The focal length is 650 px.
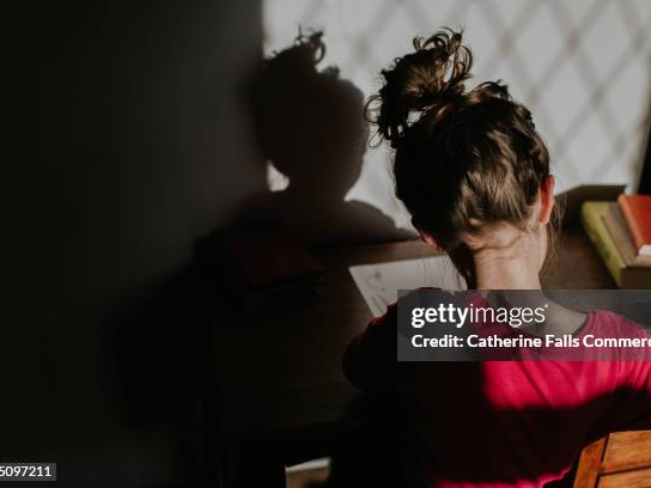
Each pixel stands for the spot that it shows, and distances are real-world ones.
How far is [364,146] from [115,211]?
1.64 feet

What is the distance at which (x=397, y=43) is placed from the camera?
1199 mm

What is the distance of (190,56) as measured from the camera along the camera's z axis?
114 centimetres

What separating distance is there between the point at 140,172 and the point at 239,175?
19cm

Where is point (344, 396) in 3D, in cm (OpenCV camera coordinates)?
(3, 24, 100)

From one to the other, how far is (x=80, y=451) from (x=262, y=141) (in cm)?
88

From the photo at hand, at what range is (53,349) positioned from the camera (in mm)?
1379

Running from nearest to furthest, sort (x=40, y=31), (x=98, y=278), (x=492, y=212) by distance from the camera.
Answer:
(x=492, y=212) → (x=40, y=31) → (x=98, y=278)

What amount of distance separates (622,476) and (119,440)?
3.59 ft

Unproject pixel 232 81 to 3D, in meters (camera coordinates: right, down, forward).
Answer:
(-0.17, -0.29, 1.18)

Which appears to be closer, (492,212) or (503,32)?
(492,212)

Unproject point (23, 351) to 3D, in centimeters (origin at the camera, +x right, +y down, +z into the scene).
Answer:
(-63, 22, 137)

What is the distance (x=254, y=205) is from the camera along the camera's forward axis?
130cm

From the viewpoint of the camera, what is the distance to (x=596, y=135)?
137cm

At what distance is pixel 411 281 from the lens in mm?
1241

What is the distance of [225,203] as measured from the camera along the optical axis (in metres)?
1.29

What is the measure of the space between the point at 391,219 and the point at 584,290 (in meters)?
0.41

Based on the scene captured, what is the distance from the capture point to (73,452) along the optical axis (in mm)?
1538

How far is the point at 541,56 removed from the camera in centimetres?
127

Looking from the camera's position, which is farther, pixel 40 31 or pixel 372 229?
pixel 372 229

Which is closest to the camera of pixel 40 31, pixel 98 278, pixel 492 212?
pixel 492 212

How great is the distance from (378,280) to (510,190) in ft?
1.57
